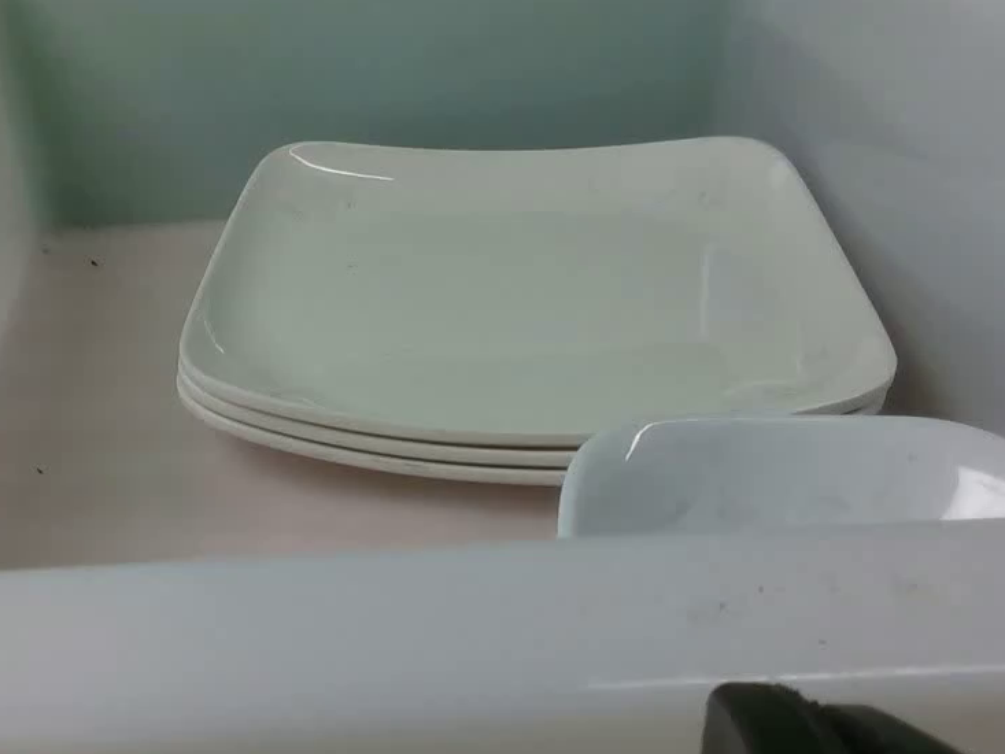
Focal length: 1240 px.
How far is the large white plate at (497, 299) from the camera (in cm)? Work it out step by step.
True size ≈ 23.6 cm
Opposite edges: (197, 298), (862, 289)
Apparent size = √((862 − 197)² + (298 − 289)²) = 665 px
Depth = focal length × true size / apparent size = 1240 × 23.6 / 665 = 44.0 cm
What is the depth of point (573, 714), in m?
0.144
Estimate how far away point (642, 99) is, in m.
0.585
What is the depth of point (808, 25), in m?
0.508
